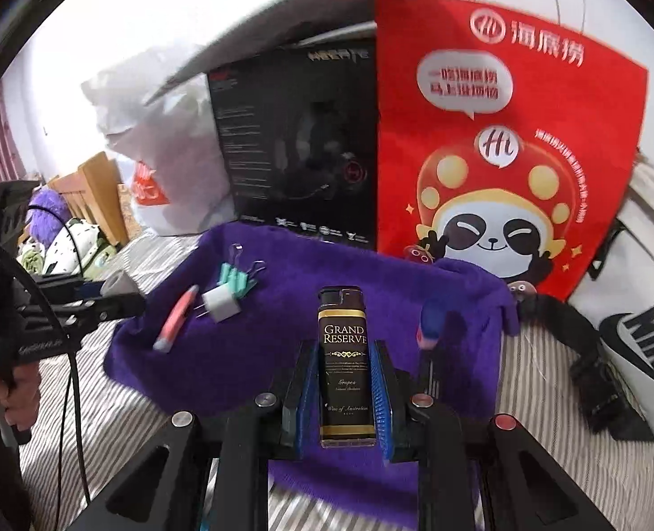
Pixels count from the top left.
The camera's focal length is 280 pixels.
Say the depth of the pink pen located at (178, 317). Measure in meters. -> Approx. 0.258 m.
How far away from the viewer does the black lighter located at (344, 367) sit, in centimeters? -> Approx. 11.2 cm.
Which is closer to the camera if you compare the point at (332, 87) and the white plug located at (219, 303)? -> The point at (332, 87).
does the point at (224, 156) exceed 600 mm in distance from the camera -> No.
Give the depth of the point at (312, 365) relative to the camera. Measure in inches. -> Approx. 3.9 in.
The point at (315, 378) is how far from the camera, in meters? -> Approx. 0.104 m.
